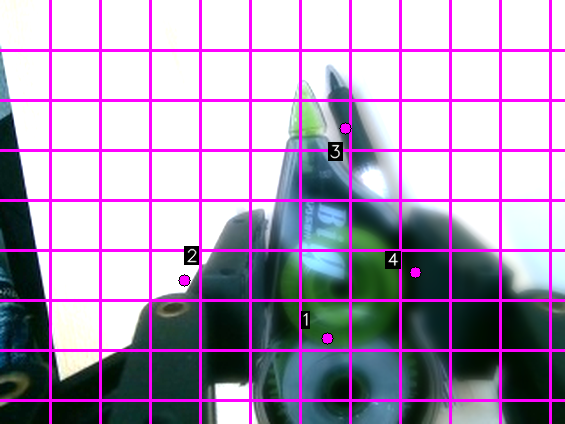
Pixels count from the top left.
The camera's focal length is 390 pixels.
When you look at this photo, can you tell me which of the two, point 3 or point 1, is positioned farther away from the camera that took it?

point 3

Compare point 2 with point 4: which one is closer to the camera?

point 4

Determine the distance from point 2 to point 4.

10cm

